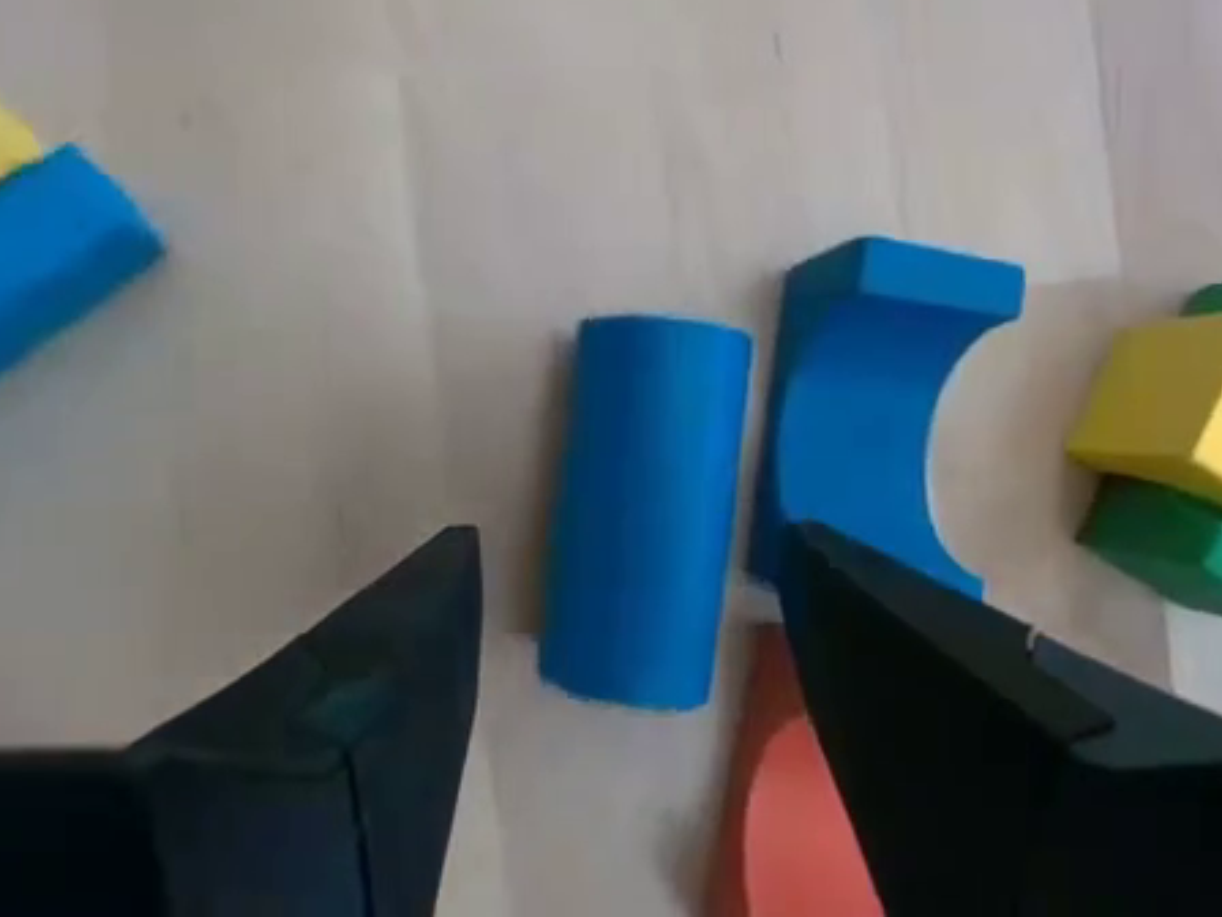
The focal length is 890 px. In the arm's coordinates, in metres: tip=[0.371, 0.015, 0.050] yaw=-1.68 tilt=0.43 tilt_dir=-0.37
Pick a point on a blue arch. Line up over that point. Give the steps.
Blue arch: pixel (874, 410)
Spot straight below the gripper: (581, 556)
Offset right in the image ≈ 0.056 m
Offset up in the image ≈ 0.025 m
Image right, in the arm's axes = (cos(yaw), sin(yaw)) = (cos(-1.68), sin(-1.68)) = (-0.109, -0.994)
Image up, in the arm's axes = (-sin(yaw), cos(yaw)) = (0.994, -0.109)
Move = offset right × image right + offset up × image up = 0.056 × (-0.109, -0.994) + 0.025 × (0.994, -0.109) = (0.019, -0.058) m
Target = tip + move = (0.371, 0.015) + (0.019, -0.058) = (0.390, -0.043) m
Length of the move = √(0.019² + (-0.058)²) = 0.061 m
Lined up to begin with (within 0.02 m)? 0.061 ≥ 0.02, so no
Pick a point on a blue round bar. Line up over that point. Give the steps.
Blue round bar: pixel (647, 511)
Spot straight below the gripper: (581, 556)
Offset right in the image ≈ 0.010 m
Offset up in the image ≈ 0.007 m
Image right, in the arm's axes = (cos(yaw), sin(yaw)) = (cos(-1.68), sin(-1.68)) = (-0.109, -0.994)
Image up, in the arm's axes = (-sin(yaw), cos(yaw)) = (0.994, -0.109)
Move = offset right × image right + offset up × image up = 0.010 × (-0.109, -0.994) + 0.007 × (0.994, -0.109) = (0.006, -0.011) m
Target = tip + move = (0.371, 0.015) + (0.006, -0.011) = (0.377, 0.004) m
Length of the move = √(0.006² + (-0.011)²) = 0.013 m
Lined up to begin with (within 0.02 m)? 0.013 < 0.02, so yes
